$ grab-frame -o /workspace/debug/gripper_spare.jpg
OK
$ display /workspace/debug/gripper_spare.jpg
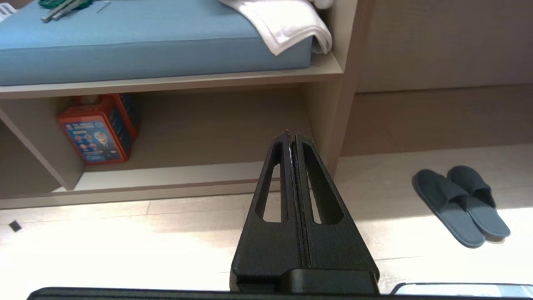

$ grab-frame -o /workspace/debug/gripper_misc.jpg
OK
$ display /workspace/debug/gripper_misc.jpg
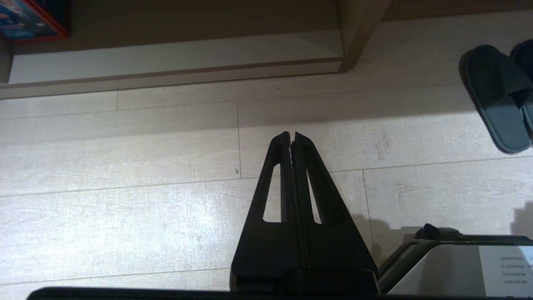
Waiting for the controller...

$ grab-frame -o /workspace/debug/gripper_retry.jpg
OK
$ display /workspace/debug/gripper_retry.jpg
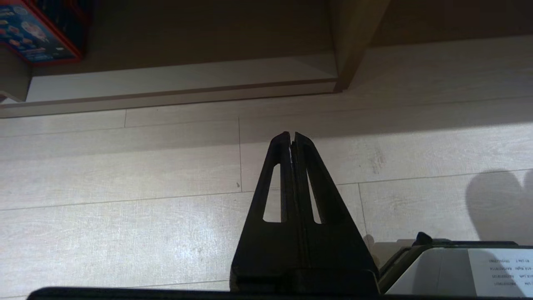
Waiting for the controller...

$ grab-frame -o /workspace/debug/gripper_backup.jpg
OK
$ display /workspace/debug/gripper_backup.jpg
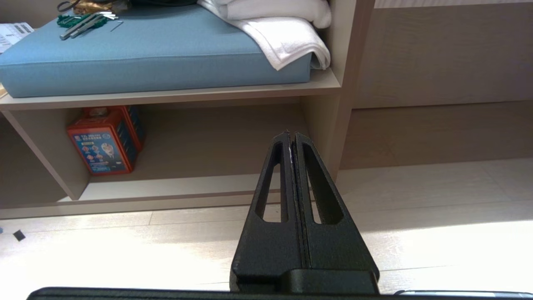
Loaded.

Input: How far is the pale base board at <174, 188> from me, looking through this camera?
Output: 879 mm
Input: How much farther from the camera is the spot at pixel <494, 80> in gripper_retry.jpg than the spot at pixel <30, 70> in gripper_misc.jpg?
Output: 109 mm
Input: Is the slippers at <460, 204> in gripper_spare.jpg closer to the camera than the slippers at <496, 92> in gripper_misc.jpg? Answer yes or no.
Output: no
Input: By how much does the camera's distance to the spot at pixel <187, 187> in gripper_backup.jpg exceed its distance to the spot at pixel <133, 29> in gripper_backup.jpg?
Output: 198 mm
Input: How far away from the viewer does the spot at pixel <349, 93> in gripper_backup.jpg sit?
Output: 658 mm
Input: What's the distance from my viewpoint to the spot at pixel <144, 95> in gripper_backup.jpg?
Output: 632 mm
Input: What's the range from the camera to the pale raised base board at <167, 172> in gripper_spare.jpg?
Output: 873 mm
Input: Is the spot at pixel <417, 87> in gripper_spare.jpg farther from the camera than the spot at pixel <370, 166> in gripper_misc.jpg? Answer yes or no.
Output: yes
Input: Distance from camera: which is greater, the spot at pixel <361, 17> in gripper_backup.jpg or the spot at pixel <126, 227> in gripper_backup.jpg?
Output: the spot at pixel <126, 227> in gripper_backup.jpg
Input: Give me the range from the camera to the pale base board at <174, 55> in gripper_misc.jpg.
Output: 628 mm
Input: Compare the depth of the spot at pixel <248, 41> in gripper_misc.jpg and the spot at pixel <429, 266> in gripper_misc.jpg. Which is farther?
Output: the spot at pixel <248, 41> in gripper_misc.jpg
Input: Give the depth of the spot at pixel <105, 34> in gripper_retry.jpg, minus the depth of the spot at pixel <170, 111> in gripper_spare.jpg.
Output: -371 mm
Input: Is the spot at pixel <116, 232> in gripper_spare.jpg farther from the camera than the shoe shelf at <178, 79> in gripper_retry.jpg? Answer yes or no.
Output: yes
